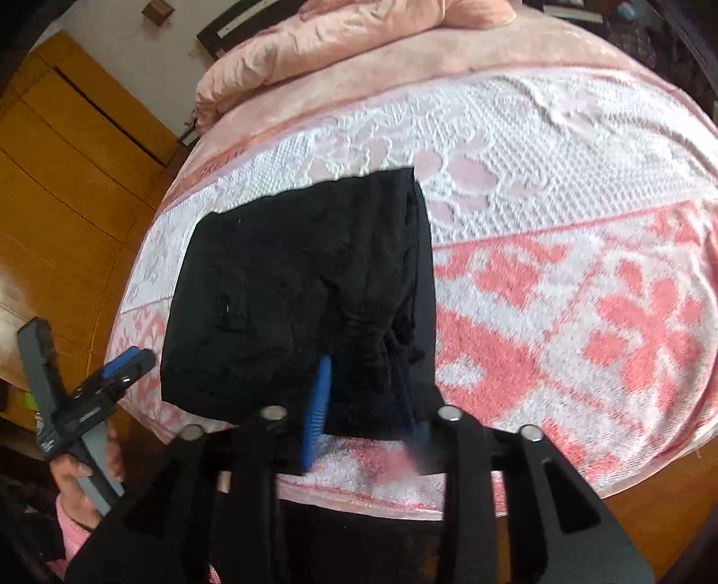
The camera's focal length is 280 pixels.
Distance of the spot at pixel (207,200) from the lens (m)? 0.585 m.
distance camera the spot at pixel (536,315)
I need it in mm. 192 mm.
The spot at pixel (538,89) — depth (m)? 0.289 m.
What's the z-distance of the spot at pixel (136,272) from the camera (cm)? 69.2 cm.
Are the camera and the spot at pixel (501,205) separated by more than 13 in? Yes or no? No.
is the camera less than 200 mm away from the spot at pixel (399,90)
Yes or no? No.
